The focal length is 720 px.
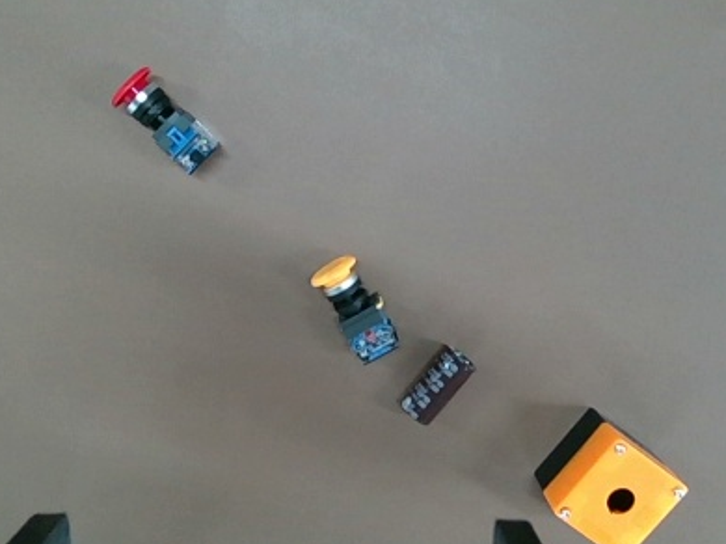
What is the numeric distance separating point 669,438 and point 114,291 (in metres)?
0.47

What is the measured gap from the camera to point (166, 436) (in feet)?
1.96

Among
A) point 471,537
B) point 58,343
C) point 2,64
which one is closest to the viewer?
point 2,64

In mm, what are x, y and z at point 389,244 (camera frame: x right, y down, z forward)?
(21, -21, 570)

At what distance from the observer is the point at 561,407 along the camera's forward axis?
1.969 feet

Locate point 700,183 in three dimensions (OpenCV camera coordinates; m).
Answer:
(0.261, -0.069, 0.566)

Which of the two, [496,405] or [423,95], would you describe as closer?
[423,95]

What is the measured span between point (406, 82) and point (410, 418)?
269 mm

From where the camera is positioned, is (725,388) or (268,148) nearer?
(268,148)

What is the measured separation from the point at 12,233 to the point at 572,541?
533 mm

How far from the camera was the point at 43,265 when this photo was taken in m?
0.57

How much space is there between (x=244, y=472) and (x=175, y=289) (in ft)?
0.55

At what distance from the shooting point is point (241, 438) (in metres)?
0.60

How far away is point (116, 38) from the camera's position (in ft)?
1.76

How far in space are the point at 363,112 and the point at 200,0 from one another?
147 millimetres

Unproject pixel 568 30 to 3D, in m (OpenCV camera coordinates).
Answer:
(0.153, -0.180, 0.541)

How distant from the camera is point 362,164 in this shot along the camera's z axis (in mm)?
558

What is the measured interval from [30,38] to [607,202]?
1.507ft

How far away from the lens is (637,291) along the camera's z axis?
1.910 feet

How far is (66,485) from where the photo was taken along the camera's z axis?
605mm

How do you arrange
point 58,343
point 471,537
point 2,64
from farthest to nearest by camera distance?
point 471,537 → point 58,343 → point 2,64

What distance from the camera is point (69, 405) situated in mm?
591
